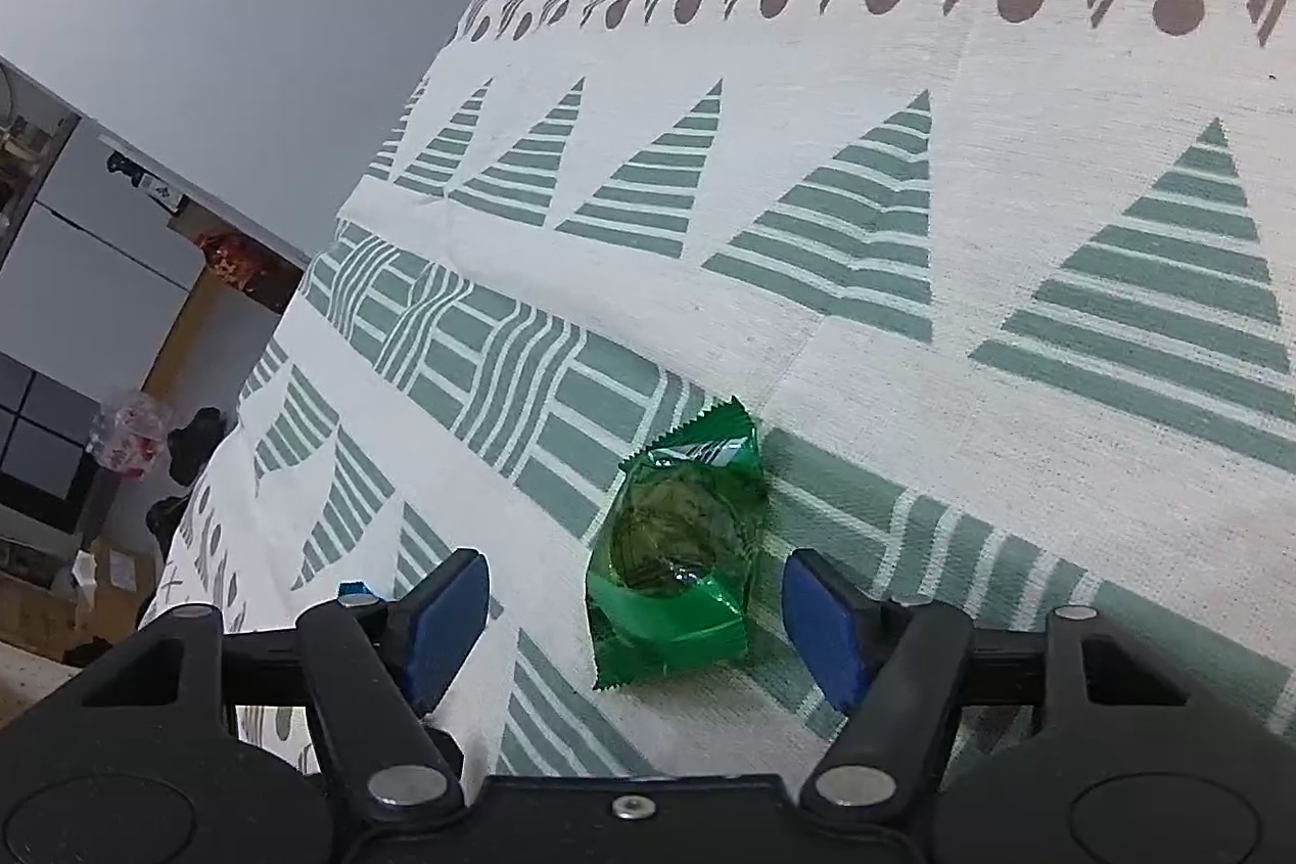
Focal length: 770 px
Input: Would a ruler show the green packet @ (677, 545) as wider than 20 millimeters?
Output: Yes
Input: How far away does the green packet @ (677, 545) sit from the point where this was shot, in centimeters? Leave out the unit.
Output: 14.4
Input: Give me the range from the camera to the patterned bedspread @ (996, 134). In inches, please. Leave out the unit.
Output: 6.3
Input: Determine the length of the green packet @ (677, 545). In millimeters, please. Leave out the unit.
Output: 54
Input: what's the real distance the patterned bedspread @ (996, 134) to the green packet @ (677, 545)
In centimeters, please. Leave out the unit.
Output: 11.9
